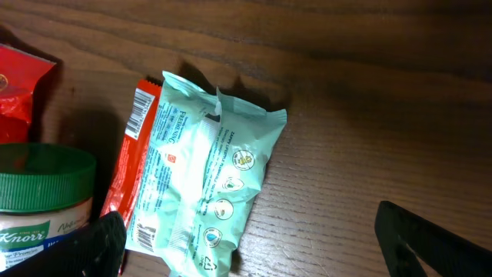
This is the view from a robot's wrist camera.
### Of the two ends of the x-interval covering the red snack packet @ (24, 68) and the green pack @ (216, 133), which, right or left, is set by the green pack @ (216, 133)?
right

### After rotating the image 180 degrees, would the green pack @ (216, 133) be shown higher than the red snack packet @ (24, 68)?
yes

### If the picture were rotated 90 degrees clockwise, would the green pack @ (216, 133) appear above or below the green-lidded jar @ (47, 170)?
below

